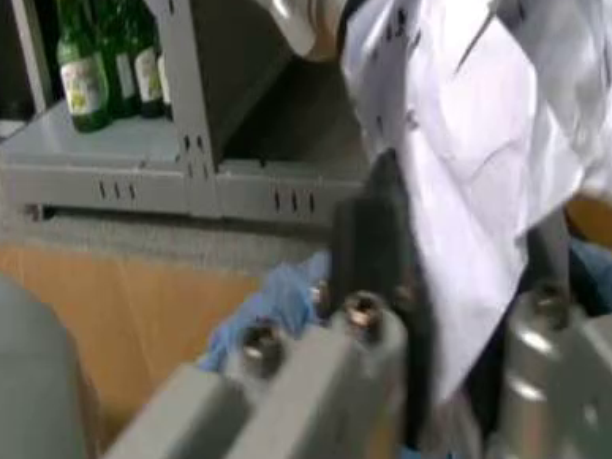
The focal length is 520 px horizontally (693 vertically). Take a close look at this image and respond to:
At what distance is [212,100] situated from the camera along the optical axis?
2.771 feet

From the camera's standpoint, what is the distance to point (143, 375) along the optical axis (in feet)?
2.445

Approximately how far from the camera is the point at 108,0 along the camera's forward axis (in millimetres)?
985

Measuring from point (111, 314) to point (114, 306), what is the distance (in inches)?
0.63

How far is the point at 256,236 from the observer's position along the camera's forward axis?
917 mm

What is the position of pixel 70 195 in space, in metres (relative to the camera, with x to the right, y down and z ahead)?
(-0.418, -0.048, 0.966)

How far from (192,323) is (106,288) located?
0.165 m

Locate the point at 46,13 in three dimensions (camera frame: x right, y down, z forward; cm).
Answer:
(-56.6, -35.7, 116.5)

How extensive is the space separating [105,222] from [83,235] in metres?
0.040

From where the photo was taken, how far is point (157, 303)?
0.837m

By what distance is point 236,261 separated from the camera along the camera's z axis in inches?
34.74

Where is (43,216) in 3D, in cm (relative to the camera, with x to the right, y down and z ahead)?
(-48.4, -2.1, 100.8)

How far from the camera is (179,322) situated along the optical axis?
80.8 cm

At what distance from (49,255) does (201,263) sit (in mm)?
266

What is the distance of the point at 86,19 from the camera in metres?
0.993

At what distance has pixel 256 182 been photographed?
0.860 m
